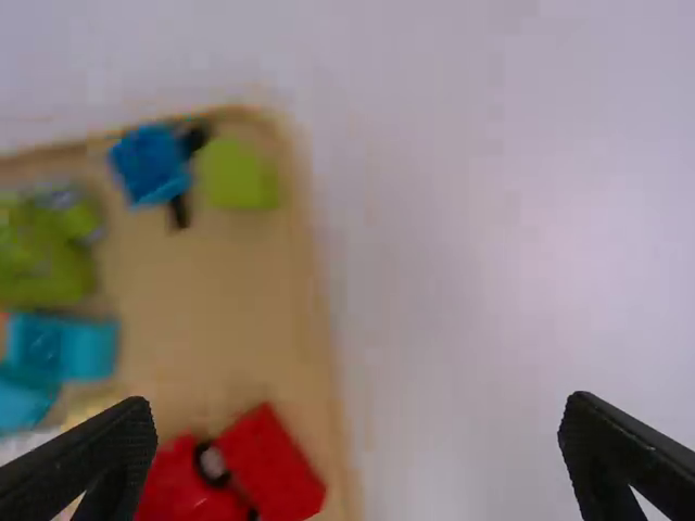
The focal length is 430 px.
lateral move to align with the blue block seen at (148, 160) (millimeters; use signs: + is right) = -104
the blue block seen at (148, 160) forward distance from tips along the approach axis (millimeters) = 141
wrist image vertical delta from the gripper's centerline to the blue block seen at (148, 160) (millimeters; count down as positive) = -27
